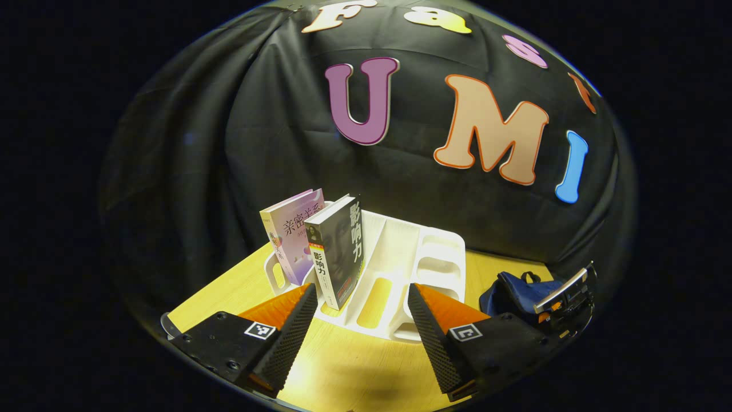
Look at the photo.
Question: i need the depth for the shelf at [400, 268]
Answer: 18.0 in.

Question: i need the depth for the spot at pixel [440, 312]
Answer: 3.6 in.

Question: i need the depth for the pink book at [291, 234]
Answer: 12.2 in.

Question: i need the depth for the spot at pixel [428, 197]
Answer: 20.9 in.

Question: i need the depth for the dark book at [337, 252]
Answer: 12.5 in.

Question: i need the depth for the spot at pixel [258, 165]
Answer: 22.0 in.

